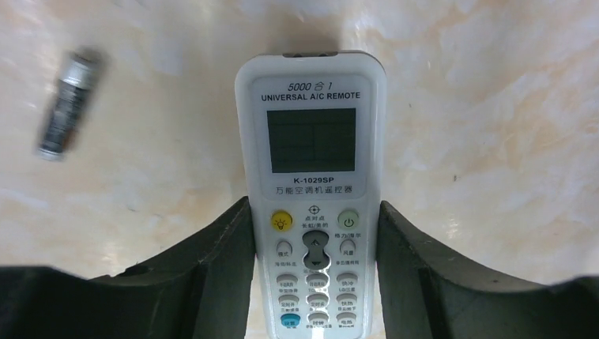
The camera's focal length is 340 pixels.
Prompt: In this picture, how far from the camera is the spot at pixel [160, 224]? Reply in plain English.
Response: Relative to the camera, the spot at pixel [160, 224] sits at a depth of 0.164 meters.

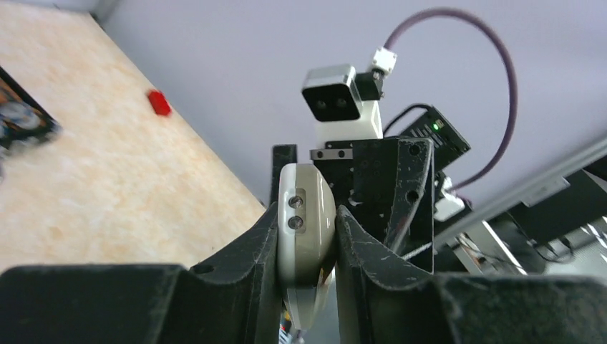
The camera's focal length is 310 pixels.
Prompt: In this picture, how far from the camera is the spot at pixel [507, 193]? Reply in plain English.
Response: Relative to the camera, the spot at pixel [507, 193] sits at a depth of 0.756 meters.

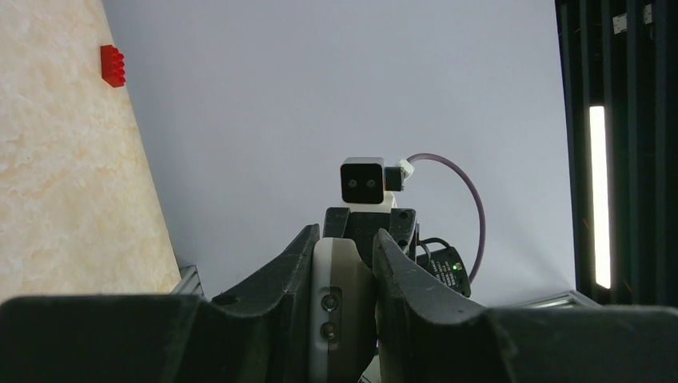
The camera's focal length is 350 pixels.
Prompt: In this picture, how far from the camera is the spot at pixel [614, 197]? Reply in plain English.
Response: Relative to the camera, the spot at pixel [614, 197] sits at a depth of 2.018 meters.

